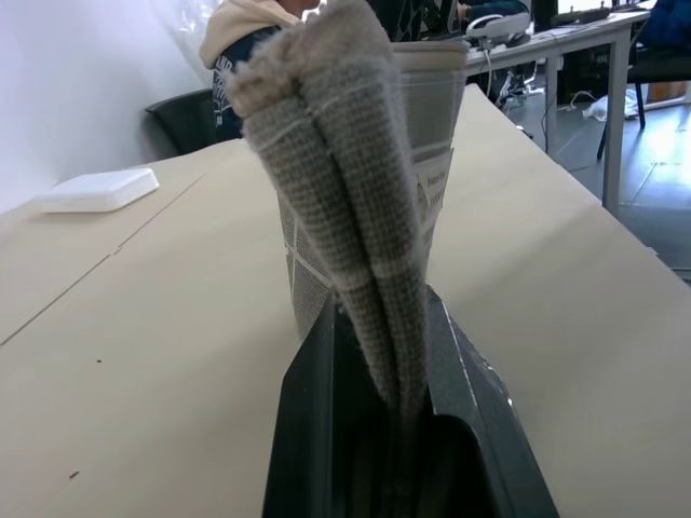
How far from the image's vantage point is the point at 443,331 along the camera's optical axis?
0.231 ft

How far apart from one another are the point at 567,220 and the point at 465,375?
0.795 feet

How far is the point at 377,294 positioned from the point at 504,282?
180 mm

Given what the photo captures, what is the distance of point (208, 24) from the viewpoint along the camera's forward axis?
2.999 feet

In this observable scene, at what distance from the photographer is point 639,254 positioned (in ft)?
0.732

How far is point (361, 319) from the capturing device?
6.2cm

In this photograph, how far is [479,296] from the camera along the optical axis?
0.707 ft

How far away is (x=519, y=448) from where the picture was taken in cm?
5.6

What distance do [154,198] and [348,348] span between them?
56.3 centimetres

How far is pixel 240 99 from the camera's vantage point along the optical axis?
0.199ft

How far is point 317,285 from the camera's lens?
4.84 inches

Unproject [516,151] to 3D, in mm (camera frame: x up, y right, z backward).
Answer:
(102, 160, -396)

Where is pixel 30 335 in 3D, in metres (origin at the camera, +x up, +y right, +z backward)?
(-0.053, -0.223, -0.300)

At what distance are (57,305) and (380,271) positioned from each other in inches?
14.00

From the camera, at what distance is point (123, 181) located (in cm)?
56.2

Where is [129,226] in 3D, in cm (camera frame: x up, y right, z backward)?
(3.9, -24.1, -47.3)
